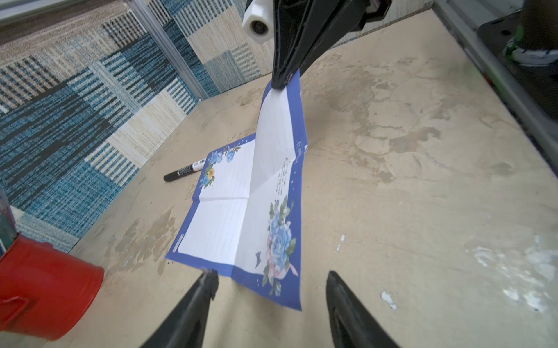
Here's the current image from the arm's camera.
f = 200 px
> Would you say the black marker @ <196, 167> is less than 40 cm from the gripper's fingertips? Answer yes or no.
yes
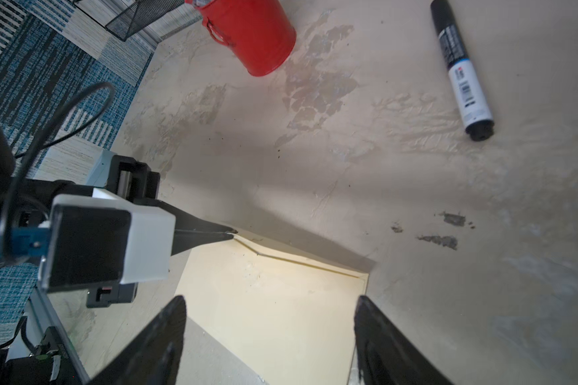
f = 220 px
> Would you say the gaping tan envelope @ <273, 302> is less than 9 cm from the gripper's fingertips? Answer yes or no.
no
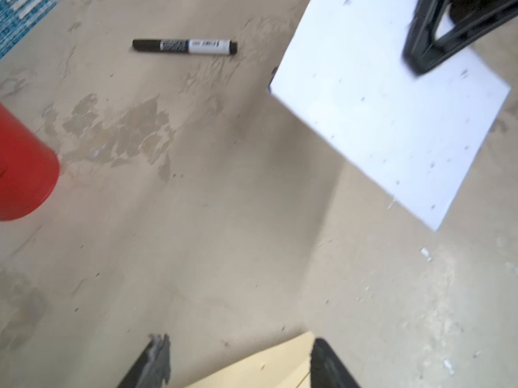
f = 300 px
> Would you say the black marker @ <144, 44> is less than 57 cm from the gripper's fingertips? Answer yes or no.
yes
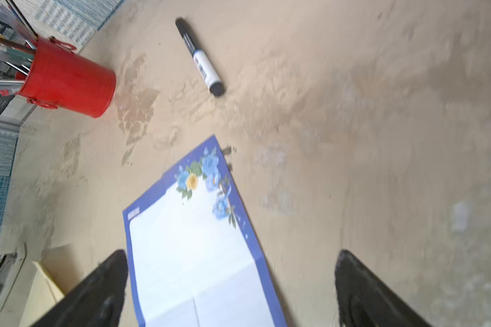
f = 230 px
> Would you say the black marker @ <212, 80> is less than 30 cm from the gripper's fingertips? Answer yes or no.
yes
